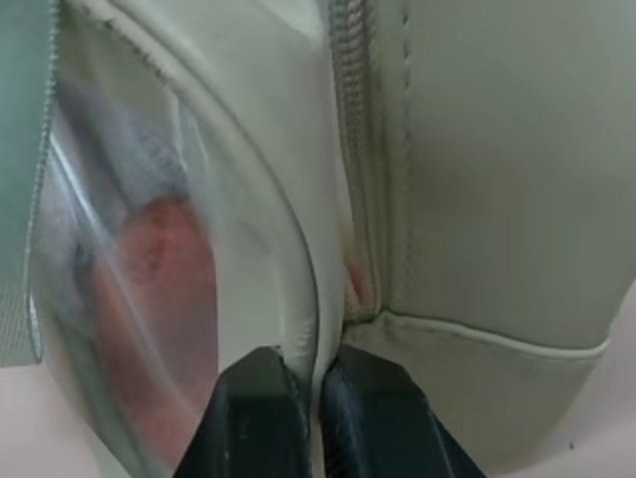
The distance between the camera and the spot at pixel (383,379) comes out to 0.08 m.
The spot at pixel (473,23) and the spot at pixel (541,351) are 0.06 m apart.
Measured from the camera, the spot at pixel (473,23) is 0.10 m away.
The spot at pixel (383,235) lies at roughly 0.11 m from the camera.
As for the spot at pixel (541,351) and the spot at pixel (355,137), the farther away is the spot at pixel (541,351).
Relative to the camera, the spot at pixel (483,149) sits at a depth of 0.11 m.
